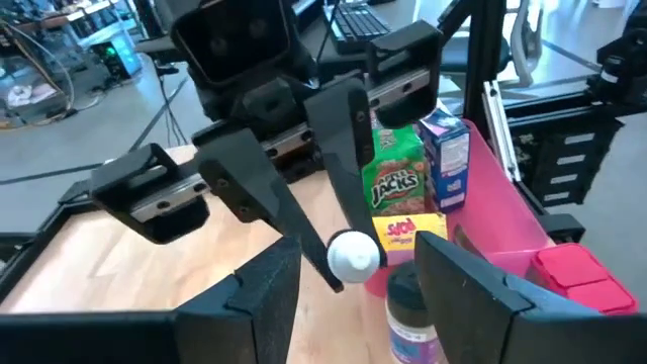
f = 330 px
Operator: Please work out how wide the white cap is.
Robot: about 1.8 centimeters
